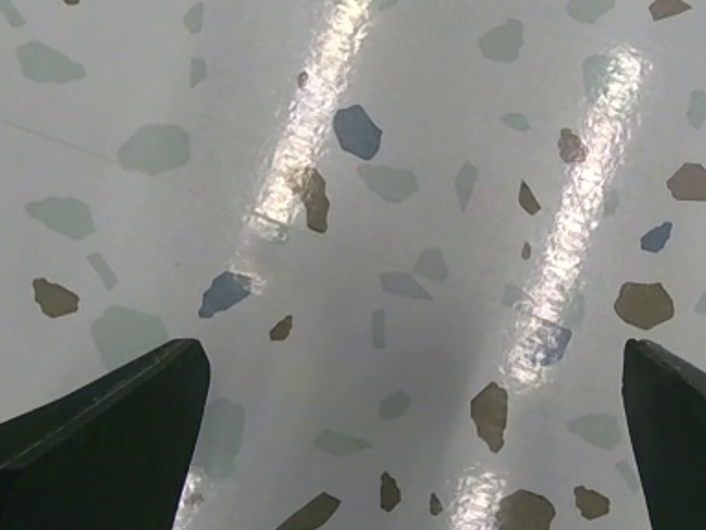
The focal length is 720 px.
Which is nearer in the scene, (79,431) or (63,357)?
(79,431)

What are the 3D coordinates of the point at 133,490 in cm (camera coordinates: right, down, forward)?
(-3.4, 3.6, 12.1)

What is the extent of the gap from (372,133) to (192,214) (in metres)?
0.053

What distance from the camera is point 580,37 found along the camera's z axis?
20.4 centimetres

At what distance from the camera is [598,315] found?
0.205 metres

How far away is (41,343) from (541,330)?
0.135 meters

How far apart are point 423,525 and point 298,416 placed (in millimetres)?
47

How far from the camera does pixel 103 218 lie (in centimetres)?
19.8

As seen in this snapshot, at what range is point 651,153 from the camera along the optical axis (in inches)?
8.08

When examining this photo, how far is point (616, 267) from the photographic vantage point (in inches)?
8.08

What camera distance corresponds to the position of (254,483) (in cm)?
20.1

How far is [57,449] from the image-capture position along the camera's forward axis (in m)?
0.098

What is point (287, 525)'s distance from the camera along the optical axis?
0.201m

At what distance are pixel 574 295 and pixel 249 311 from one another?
0.093m

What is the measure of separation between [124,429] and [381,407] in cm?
9.7

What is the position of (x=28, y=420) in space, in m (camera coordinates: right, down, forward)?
(-0.045, 0.021, 0.107)

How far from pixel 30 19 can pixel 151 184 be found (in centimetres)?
5.3

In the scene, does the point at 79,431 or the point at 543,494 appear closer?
the point at 79,431

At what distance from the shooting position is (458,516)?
20.4cm

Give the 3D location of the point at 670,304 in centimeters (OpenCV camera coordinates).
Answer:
(9.6, 1.2, 20.6)
